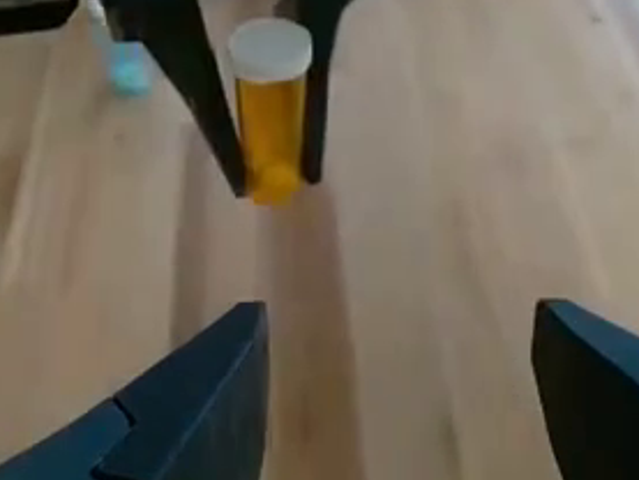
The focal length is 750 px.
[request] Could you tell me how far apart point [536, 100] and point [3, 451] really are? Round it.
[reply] Around 37 cm, point to point.
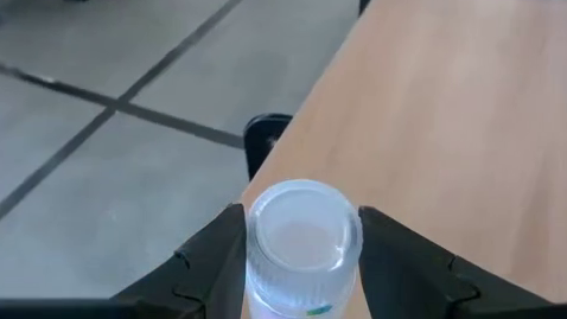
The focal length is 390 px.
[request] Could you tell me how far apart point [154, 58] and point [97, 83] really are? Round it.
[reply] Around 34 cm, point to point.
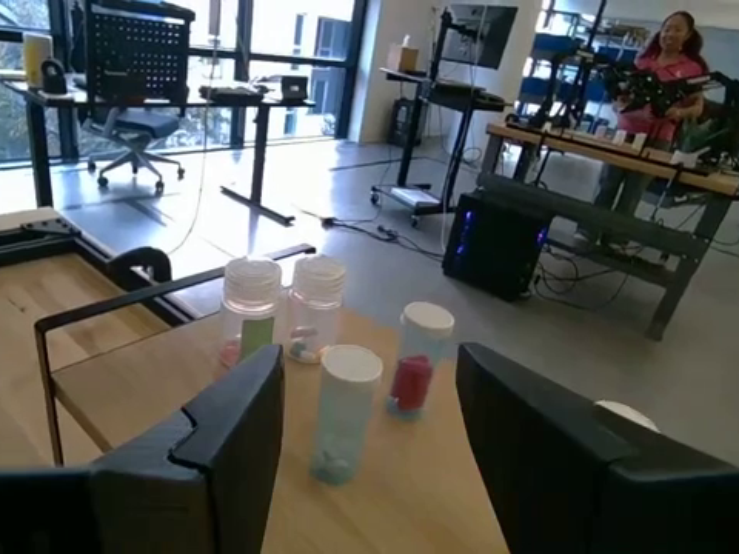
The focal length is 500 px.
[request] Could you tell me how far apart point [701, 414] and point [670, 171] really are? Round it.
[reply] Around 112 cm, point to point.
